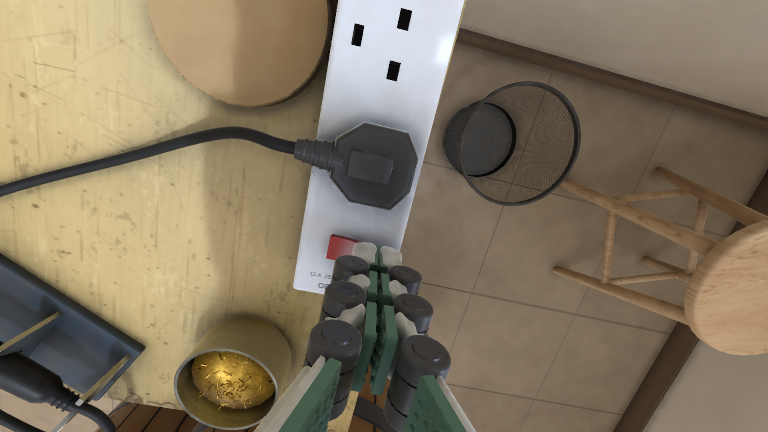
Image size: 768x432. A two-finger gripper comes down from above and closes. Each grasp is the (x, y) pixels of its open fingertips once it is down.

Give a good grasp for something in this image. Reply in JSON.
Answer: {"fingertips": [[342, 226], [360, 80]]}

